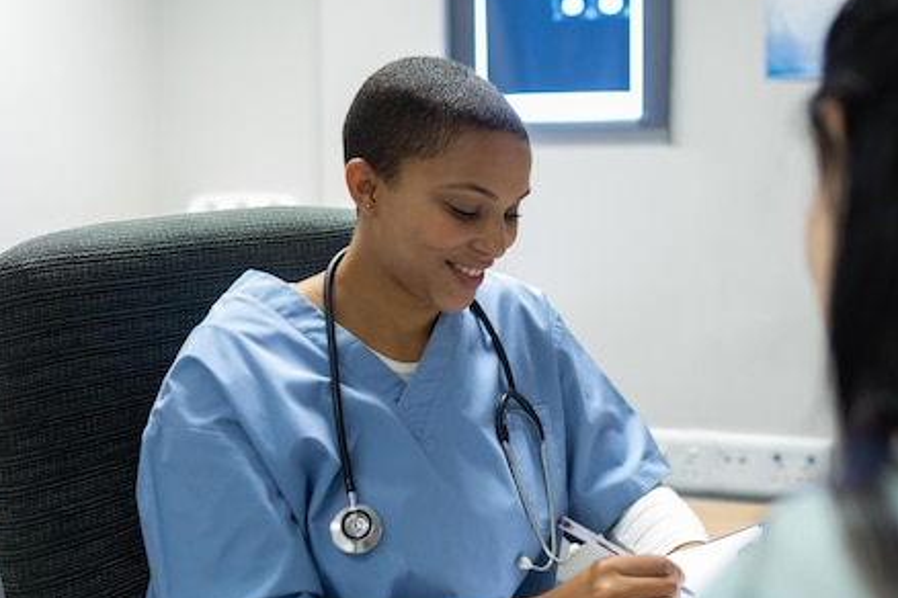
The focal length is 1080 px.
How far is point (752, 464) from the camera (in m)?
2.078
